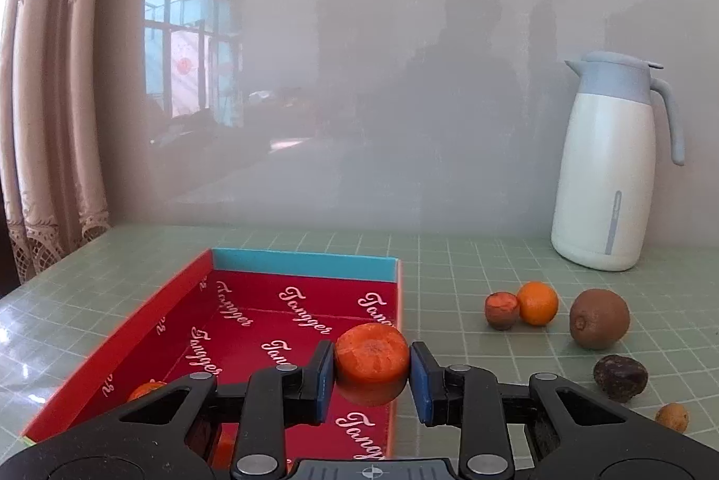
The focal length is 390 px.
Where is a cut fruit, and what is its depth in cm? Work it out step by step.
Location: (502, 310)
Endpoints: (483, 311), (519, 311)
Size in pixels = 519 - 483 = 36 px
Actual size ~ 3.0 cm
Distance = focal length * actual size / size in pixels = 390 * 3.0 / 36 = 32.5 cm
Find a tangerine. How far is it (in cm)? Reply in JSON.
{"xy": [536, 302], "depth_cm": 31.2}
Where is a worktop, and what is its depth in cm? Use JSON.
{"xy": [478, 261], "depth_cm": 45.5}
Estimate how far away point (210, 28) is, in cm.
49.5
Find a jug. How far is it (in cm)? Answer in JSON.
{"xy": [608, 177], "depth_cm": 39.0}
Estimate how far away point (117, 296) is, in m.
0.353
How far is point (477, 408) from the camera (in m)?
0.081
